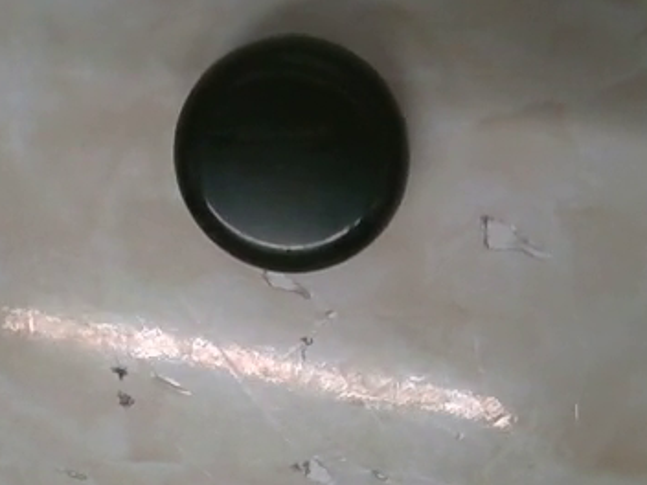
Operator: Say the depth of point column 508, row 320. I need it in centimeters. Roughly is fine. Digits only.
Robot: 17
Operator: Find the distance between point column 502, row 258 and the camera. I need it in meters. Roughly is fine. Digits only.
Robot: 0.17
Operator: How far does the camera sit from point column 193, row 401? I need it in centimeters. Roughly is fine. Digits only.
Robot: 19
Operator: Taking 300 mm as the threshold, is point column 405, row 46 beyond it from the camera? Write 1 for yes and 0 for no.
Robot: 0
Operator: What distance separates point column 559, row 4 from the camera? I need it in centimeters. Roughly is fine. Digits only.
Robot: 15
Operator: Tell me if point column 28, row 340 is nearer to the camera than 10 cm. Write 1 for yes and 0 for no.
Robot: 0
